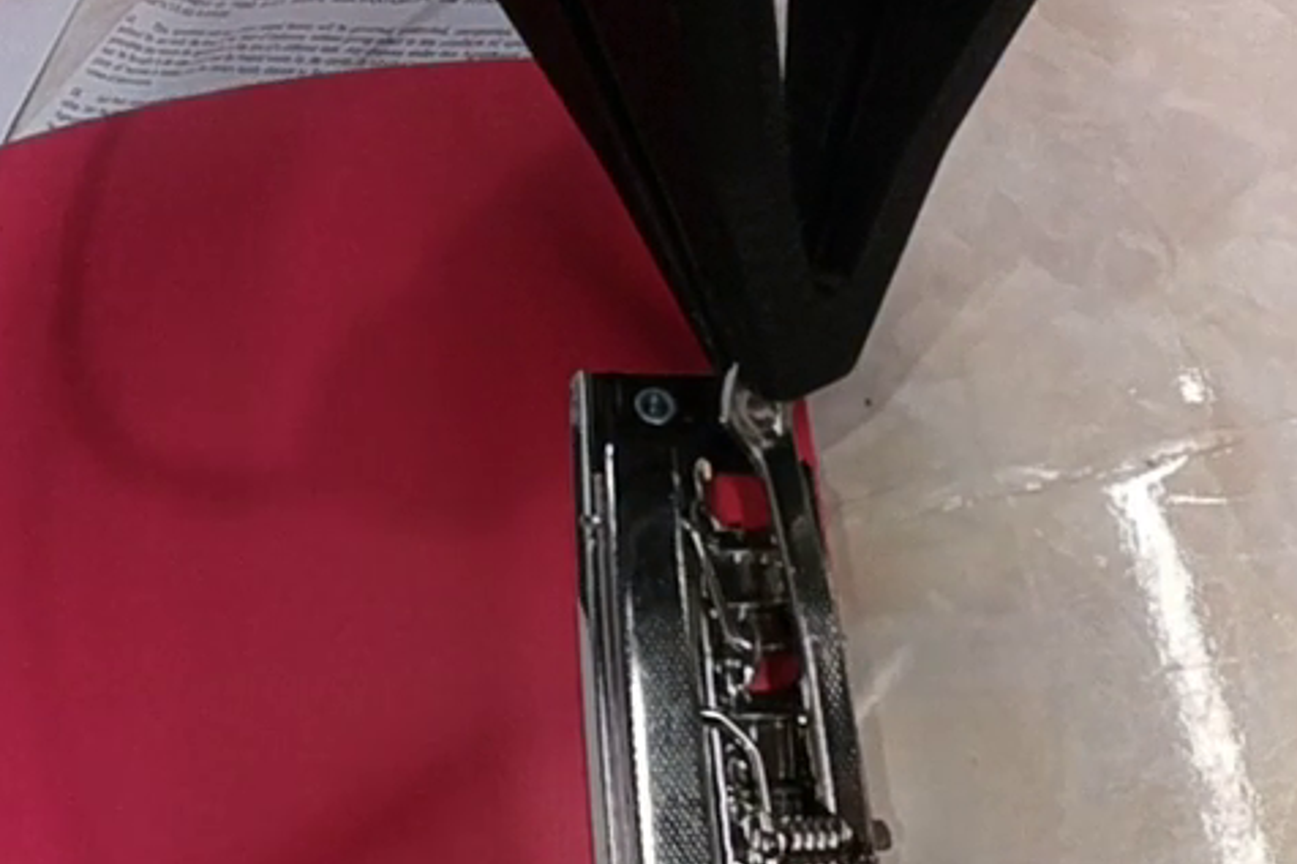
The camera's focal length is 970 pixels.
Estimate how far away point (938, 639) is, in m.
0.125
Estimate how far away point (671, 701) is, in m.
0.113
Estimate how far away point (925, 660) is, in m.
0.124
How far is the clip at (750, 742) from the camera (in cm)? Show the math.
Physical size: about 3.2 cm
Opposite edges: (590, 756), (856, 733)
Size in pixels = sqrt((856 - 590)^2 + (756 - 733)^2) = 267 px
Distance = focal length * physical size / size in pixels = 970 * 3.2 / 267 = 11.6 cm
